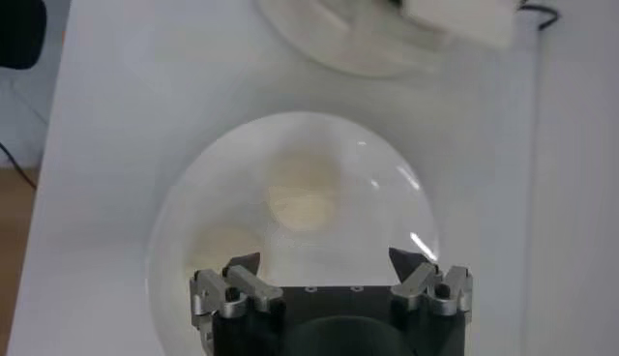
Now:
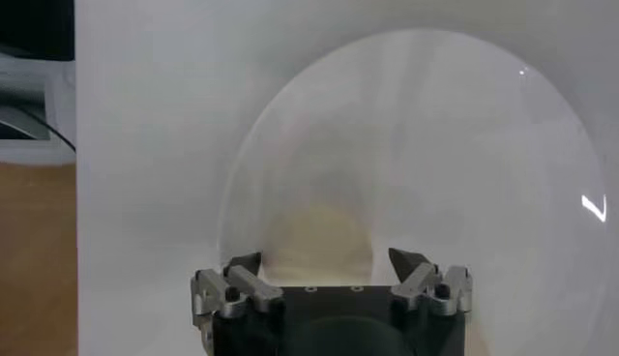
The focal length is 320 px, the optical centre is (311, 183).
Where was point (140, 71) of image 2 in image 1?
[106, 112]
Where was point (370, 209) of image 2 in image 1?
[272, 234]
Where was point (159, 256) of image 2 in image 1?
[98, 257]
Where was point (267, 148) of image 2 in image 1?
[198, 182]
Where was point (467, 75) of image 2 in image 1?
[349, 146]
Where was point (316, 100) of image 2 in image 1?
[239, 151]
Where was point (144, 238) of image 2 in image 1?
[88, 241]
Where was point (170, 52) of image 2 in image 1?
[133, 102]
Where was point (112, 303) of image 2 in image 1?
[50, 293]
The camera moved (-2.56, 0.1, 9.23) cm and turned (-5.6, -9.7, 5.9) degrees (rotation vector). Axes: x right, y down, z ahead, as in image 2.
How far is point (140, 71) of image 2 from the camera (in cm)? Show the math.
Match in image 1: (106, 112)
Lens distortion: small
With the camera's turn undone = (106, 112) rotated by (5.6, 9.7, -5.9) degrees = (165, 104)
Shift in y = 104 − 71 = 33 px
Pixels from centre = 104 − 183 = -79 px
Depth = (focal length × move down − pixels from centre × move ahead) / shift = (320 × 0.1 − (-79) × 9.23) / 33 = (32 − (-729.17)) / 33 = 761.17 / 33 = 23.1 cm
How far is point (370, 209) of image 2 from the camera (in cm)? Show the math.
Match in image 1: (272, 234)
Lens distortion: small
With the camera's turn undone = (272, 234) rotated by (5.6, 9.7, -5.9) degrees = (330, 203)
Shift in x = 330 − 370 = -40 px
Pixels from centre = 330 − 311 = 19 px
Depth = (focal length × move right − pixels from centre × move ahead) / shift = (320 × (-2.56) − 19 × 9.23) / (-40) = (-819.2 − 175.37) / (-40) = -994.57 / (-40) = 24.9 cm
